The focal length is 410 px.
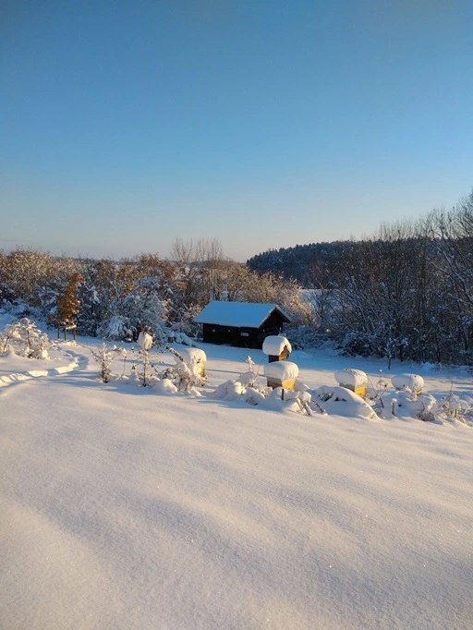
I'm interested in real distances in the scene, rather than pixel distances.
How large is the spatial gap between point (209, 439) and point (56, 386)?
3.21 metres

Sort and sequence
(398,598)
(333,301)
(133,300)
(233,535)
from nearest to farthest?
(398,598)
(233,535)
(133,300)
(333,301)

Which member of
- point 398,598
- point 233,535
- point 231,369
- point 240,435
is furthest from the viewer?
point 231,369

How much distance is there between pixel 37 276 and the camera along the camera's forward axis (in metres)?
27.2

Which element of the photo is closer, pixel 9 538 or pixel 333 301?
pixel 9 538

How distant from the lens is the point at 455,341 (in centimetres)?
2294

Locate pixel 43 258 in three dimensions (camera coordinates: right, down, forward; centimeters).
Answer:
(-1550, -457, 3284)

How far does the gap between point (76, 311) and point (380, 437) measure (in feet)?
54.4

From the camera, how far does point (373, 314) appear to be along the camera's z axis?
2514cm

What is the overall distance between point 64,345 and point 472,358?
20.0 m

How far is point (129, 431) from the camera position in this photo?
175 inches

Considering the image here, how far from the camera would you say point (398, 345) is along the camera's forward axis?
23625 millimetres

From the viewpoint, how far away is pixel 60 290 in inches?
936

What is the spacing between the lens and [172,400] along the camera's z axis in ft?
20.4

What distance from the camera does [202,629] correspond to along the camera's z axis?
1915mm

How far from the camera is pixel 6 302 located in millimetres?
25641

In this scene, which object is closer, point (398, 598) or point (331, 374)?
point (398, 598)

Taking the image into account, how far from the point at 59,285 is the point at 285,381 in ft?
67.6

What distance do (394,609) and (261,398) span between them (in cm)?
440

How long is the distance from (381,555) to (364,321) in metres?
23.9

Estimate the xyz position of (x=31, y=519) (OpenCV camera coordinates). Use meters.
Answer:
(-1.35, 1.35, 2.70)

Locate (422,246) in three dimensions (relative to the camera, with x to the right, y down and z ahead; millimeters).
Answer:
(11351, -4197, 24891)

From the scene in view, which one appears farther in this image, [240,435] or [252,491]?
[240,435]
